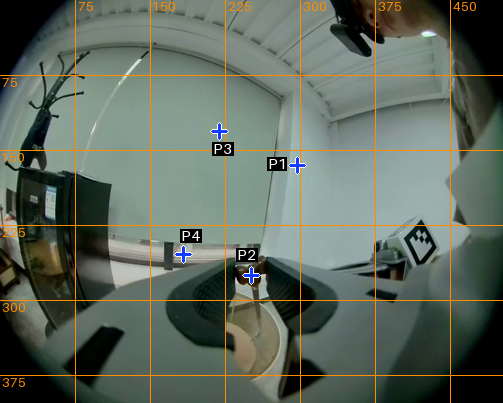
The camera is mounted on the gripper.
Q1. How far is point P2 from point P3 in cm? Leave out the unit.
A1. 114.3

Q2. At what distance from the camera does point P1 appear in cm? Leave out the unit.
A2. 120.5

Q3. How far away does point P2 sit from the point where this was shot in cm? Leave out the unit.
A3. 10.6

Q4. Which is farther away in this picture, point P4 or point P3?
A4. point P4

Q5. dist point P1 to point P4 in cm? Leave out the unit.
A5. 154.5

